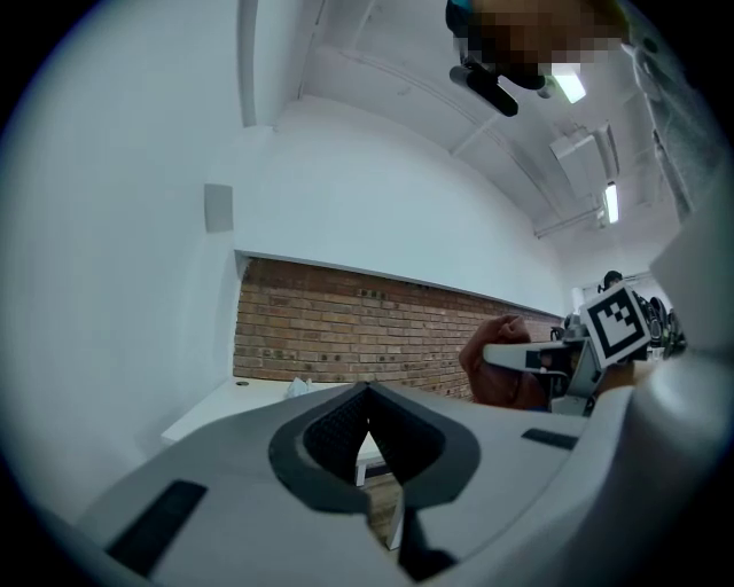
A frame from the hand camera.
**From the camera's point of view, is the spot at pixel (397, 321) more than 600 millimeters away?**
Yes.

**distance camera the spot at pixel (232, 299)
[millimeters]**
About 821 millimeters.

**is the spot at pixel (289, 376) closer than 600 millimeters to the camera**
No.

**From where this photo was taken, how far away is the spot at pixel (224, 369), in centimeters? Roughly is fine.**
About 71 centimeters.

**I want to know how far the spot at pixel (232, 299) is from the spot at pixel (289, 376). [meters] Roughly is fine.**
About 0.54 meters.

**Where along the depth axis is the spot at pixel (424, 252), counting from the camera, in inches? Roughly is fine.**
About 48 inches.

